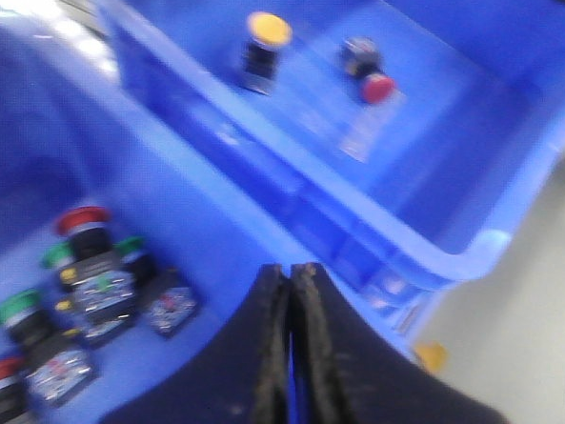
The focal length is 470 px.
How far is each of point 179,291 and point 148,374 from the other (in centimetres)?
6.2

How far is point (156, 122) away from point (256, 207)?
7.6 centimetres

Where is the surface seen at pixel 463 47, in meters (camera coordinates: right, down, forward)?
(0.228, -0.208, 0.586)

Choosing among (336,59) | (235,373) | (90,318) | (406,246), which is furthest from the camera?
(336,59)

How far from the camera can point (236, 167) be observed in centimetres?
30.7

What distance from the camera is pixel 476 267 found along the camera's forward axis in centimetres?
25.8

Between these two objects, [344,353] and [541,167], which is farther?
[541,167]

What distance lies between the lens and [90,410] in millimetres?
331

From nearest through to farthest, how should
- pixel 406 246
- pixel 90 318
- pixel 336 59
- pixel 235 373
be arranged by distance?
1. pixel 235 373
2. pixel 406 246
3. pixel 90 318
4. pixel 336 59

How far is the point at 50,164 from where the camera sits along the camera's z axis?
394 millimetres

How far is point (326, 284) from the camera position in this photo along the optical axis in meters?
0.100

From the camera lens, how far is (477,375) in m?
1.053

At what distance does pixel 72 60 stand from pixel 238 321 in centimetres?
24.9

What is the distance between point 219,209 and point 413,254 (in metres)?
0.108

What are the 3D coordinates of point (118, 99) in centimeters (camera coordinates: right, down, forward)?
(-9.2, -6.4, 26.5)

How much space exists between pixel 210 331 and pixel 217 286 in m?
0.055

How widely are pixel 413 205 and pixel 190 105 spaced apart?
252mm

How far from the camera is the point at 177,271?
0.361 meters

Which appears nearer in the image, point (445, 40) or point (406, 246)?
point (406, 246)

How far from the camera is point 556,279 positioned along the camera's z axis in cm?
121.2

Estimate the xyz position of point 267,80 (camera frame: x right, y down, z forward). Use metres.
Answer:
(-0.016, -0.136, 0.480)

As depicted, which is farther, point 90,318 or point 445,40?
point 445,40

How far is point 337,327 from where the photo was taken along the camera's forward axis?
0.083 meters
